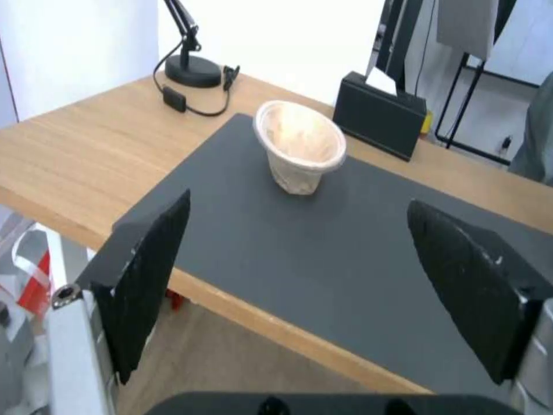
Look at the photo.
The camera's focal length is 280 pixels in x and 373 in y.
1. Is it pixel 512,204 or the bowl at pixel 300,145 that's closer to the camera? Answer in a sentence.
I'd say the bowl at pixel 300,145.
2. Which is the closer of the two, pixel 342,73 or pixel 376,165? Tell me briefly.
Pixel 376,165, by the look of it.
3. How far off is pixel 79,318 from whoever took this picture? Answer in a sentence.
It's about 7.0 cm away.
4. please estimate depth for pixel 211,275
Tell me briefly.
Roughly 32.0 cm.
5. What's the z-distance of pixel 249,212 from the camera? Tell me briefly.
Estimated at 40.6 cm.
6. Estimate the distance from the camera to pixel 540,311. Tell me briefly.
About 7.5 cm.
7. How far apart, point to point, are pixel 211,275 and the bowl at pixel 300,145? Answer in a sentence.
It's about 26.7 cm.
8. How far apart, point to point, are pixel 342,73 and pixel 79,318? Tell me briefly.
84.2 cm
